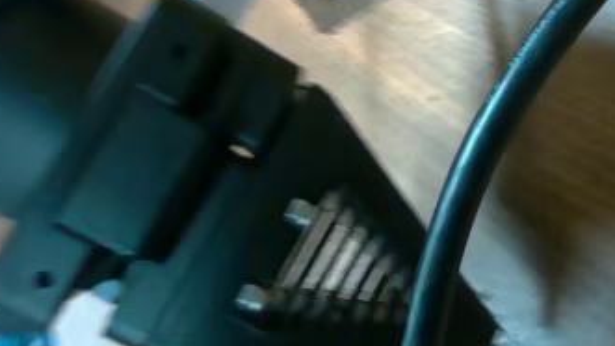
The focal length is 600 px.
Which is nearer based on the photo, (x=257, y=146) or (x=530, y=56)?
(x=530, y=56)

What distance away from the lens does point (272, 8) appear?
0.338 metres

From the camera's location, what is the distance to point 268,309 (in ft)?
0.432

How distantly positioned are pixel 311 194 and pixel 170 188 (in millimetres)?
29

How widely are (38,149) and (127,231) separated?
0.089 ft

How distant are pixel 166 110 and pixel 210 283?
0.118 ft

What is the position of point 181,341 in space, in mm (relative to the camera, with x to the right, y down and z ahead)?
(-25, 34, 127)

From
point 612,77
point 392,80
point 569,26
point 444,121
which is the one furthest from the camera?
point 392,80

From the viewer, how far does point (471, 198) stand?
82 mm

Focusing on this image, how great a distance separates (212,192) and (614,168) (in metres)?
0.107

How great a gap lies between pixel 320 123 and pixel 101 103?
0.042m

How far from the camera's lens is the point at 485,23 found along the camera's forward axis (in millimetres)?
202

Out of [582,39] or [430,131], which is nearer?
[582,39]

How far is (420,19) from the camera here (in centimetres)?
23.2

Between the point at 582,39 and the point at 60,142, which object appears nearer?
the point at 60,142

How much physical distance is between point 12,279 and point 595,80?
0.149 meters

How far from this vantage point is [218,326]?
5.05 inches

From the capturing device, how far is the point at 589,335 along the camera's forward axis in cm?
15.5

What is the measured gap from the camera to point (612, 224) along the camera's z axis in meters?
0.153

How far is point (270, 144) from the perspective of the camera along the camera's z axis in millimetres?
127

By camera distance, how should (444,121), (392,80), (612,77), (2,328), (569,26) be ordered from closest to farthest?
(569,26) < (2,328) < (612,77) < (444,121) < (392,80)

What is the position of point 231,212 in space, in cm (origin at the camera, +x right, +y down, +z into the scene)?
(-1.5, 0.8, 12.7)

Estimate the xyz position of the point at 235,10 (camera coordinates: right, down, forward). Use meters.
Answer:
(-0.017, -0.040, 0.154)
